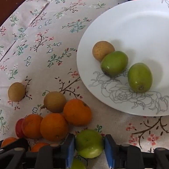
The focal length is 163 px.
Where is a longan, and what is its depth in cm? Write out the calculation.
Pixel: (103, 50)
Edges: (93, 56), (110, 43)
Apparent span = sqrt((110 - 93)^2 + (56 - 43)^2) = 21 px
Physical span: about 2.7 cm
Depth = focal length * physical span / apparent span = 163 * 2.7 / 21 = 21.0 cm
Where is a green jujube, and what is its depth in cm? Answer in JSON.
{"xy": [89, 143], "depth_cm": 13.4}
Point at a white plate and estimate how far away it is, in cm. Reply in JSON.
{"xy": [152, 16], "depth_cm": 21.7}
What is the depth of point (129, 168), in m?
0.07
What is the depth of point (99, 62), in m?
0.21
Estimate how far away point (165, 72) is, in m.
0.18
